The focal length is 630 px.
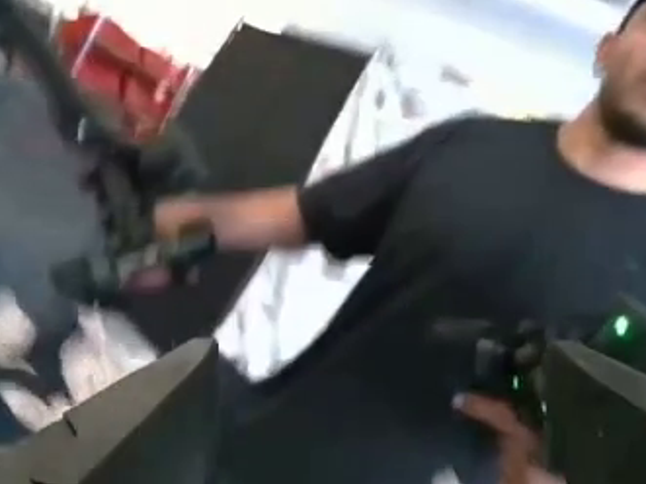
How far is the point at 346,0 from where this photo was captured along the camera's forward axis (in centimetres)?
289.0

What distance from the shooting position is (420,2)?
9.119 ft

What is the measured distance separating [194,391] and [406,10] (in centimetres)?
292.7

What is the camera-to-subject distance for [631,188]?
2.307 feet

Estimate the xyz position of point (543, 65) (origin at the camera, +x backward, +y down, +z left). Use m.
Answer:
(-2.638, -0.735, -0.920)

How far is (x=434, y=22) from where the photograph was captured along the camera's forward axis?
2760 millimetres

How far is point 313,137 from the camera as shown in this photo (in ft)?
5.825

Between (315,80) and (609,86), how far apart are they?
4.143ft

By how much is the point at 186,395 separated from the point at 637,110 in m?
0.721

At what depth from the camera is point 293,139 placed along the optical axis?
180.3cm

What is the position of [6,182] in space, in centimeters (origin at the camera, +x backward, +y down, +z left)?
(-147.2, -13.7, 73.0)

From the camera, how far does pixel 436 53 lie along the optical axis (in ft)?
9.047

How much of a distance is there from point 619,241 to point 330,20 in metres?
2.478

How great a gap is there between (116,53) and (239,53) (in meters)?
1.760

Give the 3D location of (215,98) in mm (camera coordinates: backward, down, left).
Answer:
(-2052, -459, 343)

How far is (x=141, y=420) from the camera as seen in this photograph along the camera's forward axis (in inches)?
2.83

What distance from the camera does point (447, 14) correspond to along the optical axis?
2.745 metres
